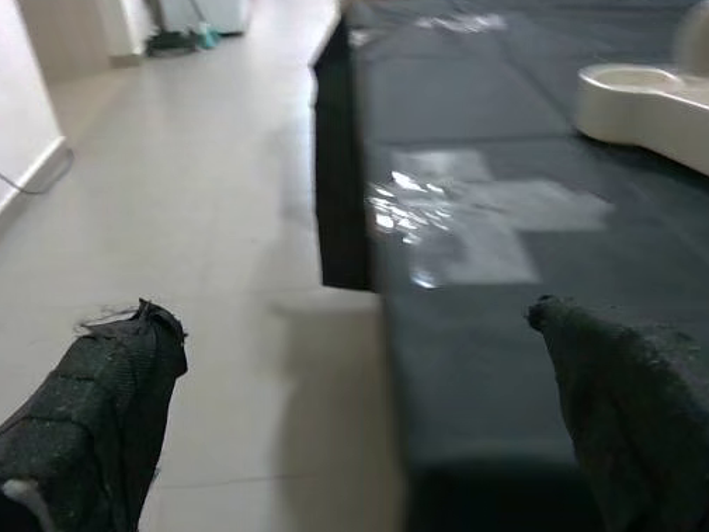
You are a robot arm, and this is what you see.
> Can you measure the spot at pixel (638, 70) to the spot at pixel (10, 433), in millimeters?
401
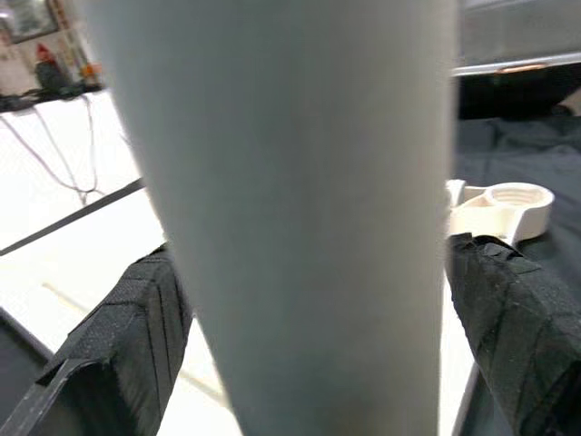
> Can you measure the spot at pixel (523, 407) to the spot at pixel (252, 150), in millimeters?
69
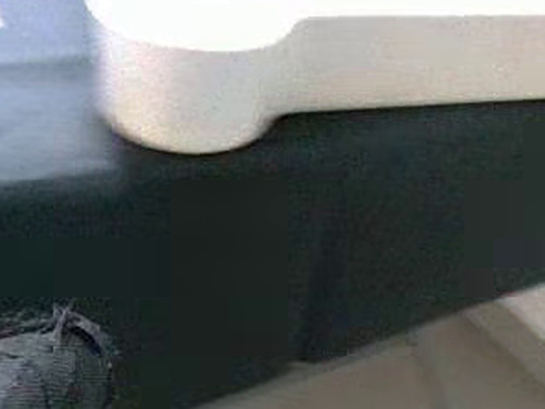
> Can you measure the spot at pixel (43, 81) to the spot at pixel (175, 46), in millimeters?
62
